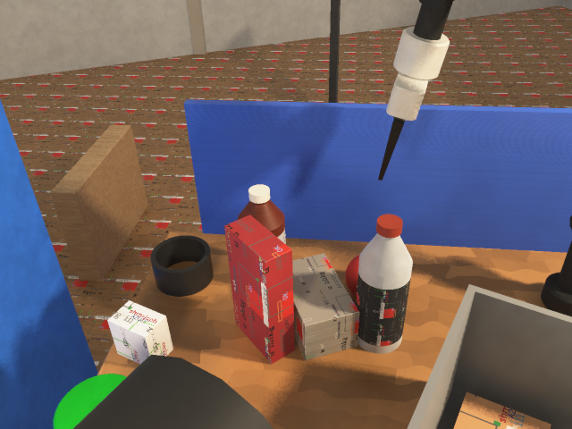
Measured from the camera, the surface at 32,366 is 97 cm away.
Along the camera's viewing axis, the bottle near 383,287 is 64 cm out.
In camera coordinates, the box near 322,309 has a depth of 68 cm.
The picture puts the surface at 21,422 at a depth of 94 cm.
The depth gap between the surface at 565,392 and the farther surface at 72,148 is 199 cm.
Looking at the surface at 260,290 and the surface at 351,277, the one further back is the surface at 351,277.
The picture puts the surface at 561,299 at a depth of 73 cm.
Straight-line distance, the surface at 565,392 to the box near 322,309: 29 cm.
